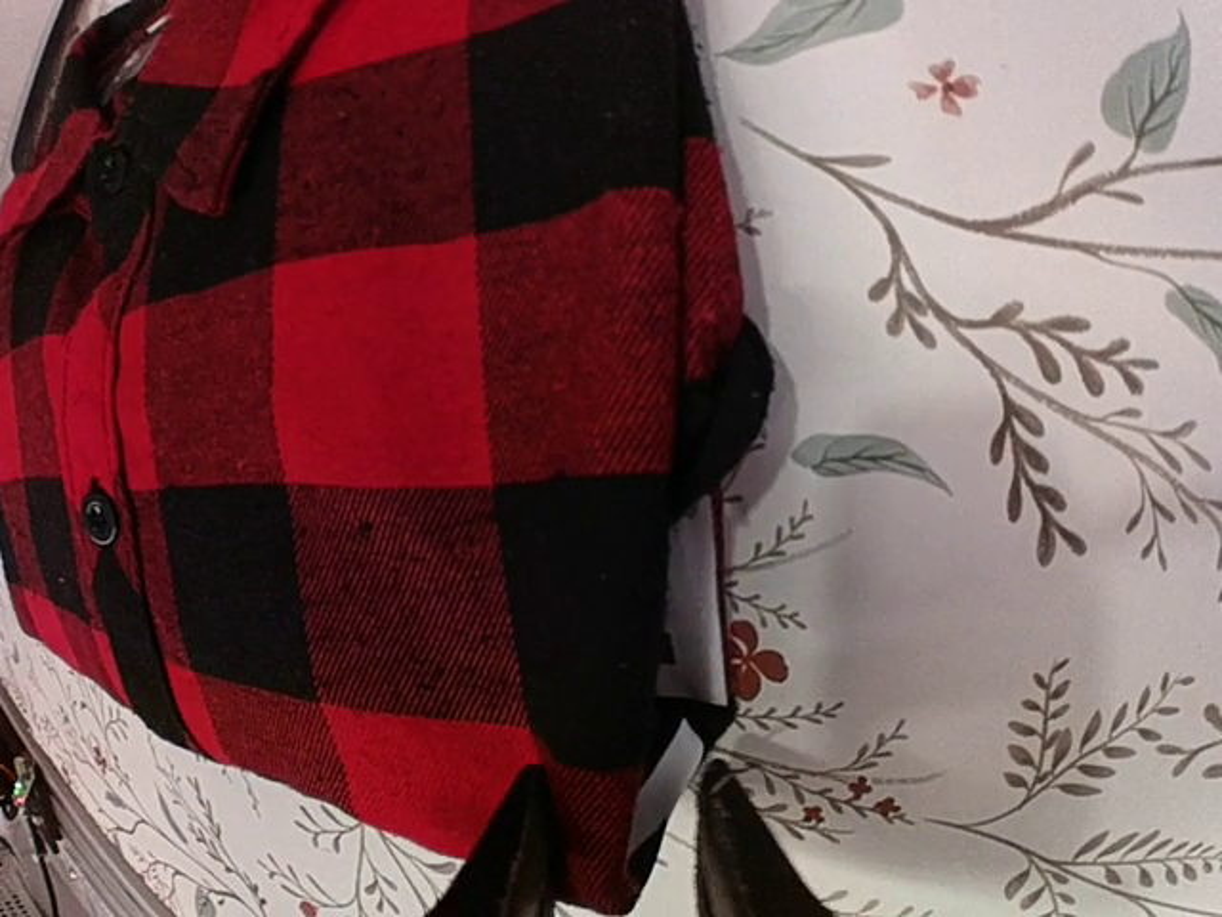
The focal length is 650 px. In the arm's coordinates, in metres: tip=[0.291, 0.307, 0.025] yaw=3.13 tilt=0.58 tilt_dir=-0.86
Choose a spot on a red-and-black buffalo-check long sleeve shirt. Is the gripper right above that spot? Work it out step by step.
Red-and-black buffalo-check long sleeve shirt: pixel (384, 358)
Spot straight below the gripper: (623, 788)
Gap right in the picture: about -0.032 m
Gap up in the picture: about 0.068 m
Picture right, in the arm's axes = (cos(yaw), sin(yaw)) = (cos(3.13), sin(3.13)) = (-1.000, 0.012)
Picture up, in the arm's axes = (-sin(yaw), cos(yaw)) = (-0.012, -1.000)
Move = gap right * picture right + gap up * picture up = -0.032 * (-1.000, 0.012) + 0.068 * (-0.012, -1.000) = (0.031, -0.068) m
Goal = tip + move = (0.291, 0.307) + (0.031, -0.068) = (0.322, 0.239) m
Distance to move = sqrt(0.031^2 + (-0.068)^2) = 0.075 m
Lined up (within 0.02 m)? 0.075 >= 0.02, so no
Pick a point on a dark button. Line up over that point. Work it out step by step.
Dark button: pixel (100, 507)
Spot straight below the gripper: (623, 788)
Gap right in the picture: about -0.111 m
Gap up in the picture: about 0.043 m
Picture right, in the arm's axes = (cos(yaw), sin(yaw)) = (cos(3.13), sin(3.13)) = (-1.000, 0.012)
Picture up, in the arm's axes = (-sin(yaw), cos(yaw)) = (-0.012, -1.000)
Move = gap right * picture right + gap up * picture up = -0.111 * (-1.000, 0.012) + 0.043 * (-0.012, -1.000) = (0.110, -0.044) m
Goal = tip + move = (0.291, 0.307) + (0.110, -0.044) = (0.401, 0.263) m
Distance to move = sqrt(0.110^2 + (-0.044)^2) = 0.118 m
Lined up before the move (within 0.02 m)? 0.118 >= 0.02, so no
